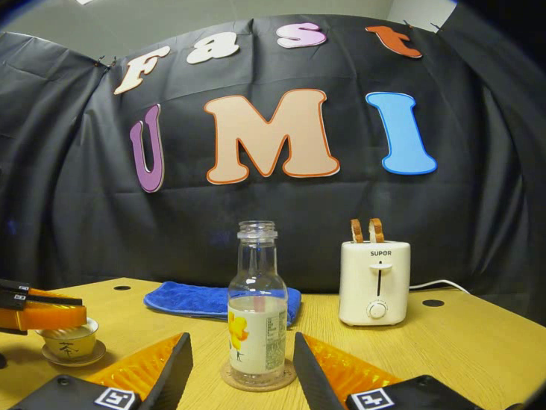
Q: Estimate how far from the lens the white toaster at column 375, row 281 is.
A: About 13.8 inches.
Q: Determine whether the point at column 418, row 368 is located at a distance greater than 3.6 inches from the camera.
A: Yes.
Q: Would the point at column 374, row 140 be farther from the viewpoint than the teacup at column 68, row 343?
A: Yes.
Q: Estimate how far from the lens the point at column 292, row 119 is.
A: About 26.1 inches.
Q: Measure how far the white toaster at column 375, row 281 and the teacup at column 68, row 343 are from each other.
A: About 17.7 inches.
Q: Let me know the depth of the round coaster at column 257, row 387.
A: About 6.9 inches.
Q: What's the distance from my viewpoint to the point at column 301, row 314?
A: About 17.6 inches.
